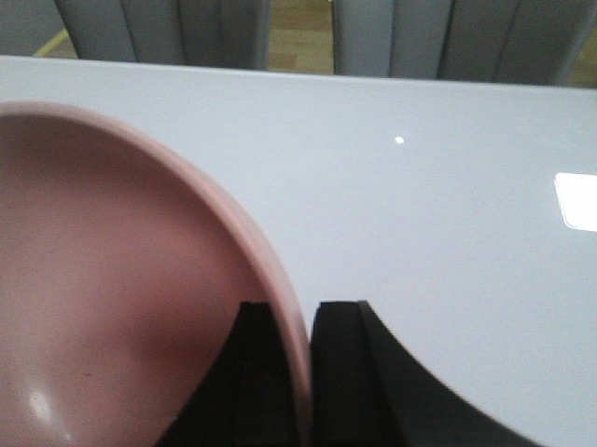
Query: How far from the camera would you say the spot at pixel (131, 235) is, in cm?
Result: ~14.8 cm
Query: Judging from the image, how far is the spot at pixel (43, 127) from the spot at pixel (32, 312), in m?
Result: ~0.068 m
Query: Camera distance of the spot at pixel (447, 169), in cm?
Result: ~48.3 cm
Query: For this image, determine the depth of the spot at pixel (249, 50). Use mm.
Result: ~973 mm
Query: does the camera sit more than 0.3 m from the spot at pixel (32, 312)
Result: Nope
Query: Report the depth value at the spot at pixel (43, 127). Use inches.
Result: ~4.7 in
